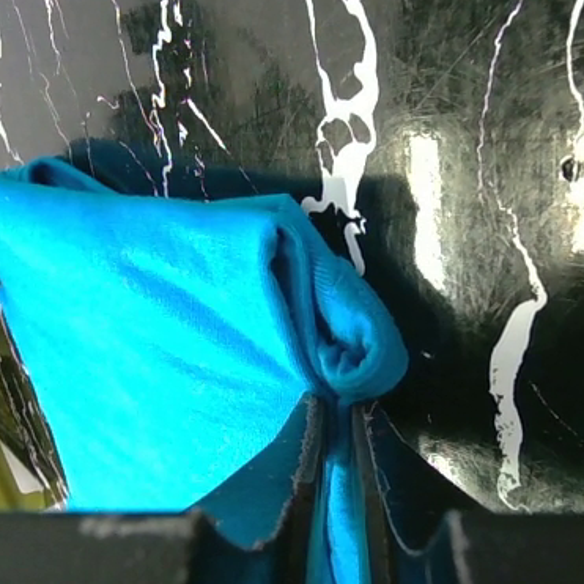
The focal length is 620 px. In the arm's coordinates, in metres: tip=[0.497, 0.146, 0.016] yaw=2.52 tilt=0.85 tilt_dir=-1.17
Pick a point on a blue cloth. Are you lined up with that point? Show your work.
Blue cloth: pixel (173, 323)
Going straight down, the gripper lands at: (356, 393)
Gap right in the image ≈ -0.045 m
Gap up in the image ≈ 0.012 m
Image right, in the arm's axes = (cos(yaw), sin(yaw)) = (cos(2.52), sin(2.52)) = (-0.813, 0.582)
Image up, in the arm's axes = (-sin(yaw), cos(yaw)) = (-0.582, -0.813)
Move = gap right × image right + gap up × image up = -0.045 × (-0.813, 0.582) + 0.012 × (-0.582, -0.813) = (0.030, -0.036) m
New position = tip + move = (0.497, 0.146) + (0.030, -0.036) = (0.527, 0.110) m
Length of the move = √(0.030² + (-0.036)²) = 0.047 m
Lined up (within 0.02 m)? 0.047 ≥ 0.02, so no
